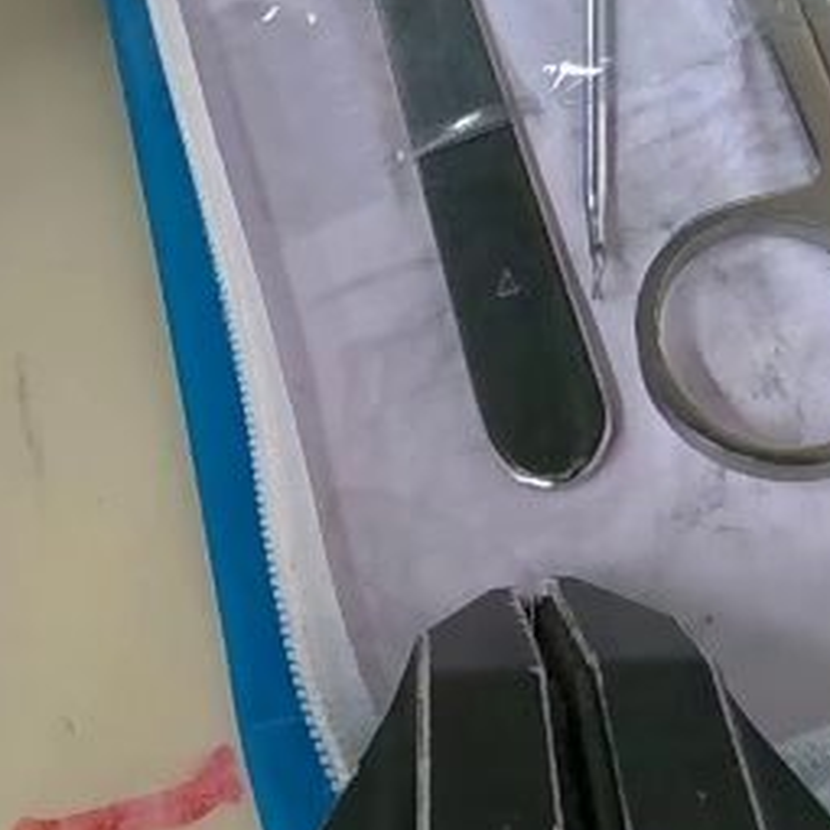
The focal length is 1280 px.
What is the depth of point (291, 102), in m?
0.135
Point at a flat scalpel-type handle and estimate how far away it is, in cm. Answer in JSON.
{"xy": [476, 206], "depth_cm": 12.2}
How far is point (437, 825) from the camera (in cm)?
6.6
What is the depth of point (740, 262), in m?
0.115
